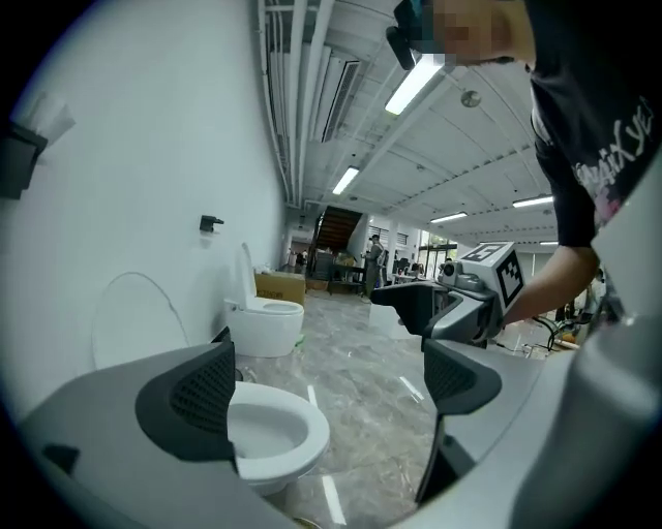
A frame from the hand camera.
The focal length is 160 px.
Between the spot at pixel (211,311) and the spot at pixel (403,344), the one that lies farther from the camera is the spot at pixel (403,344).
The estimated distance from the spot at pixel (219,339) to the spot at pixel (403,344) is 2.10 m.
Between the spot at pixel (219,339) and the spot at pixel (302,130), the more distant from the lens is the spot at pixel (302,130).
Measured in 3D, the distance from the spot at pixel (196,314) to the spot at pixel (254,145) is 1.87 m.
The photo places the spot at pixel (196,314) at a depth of 0.88 m.
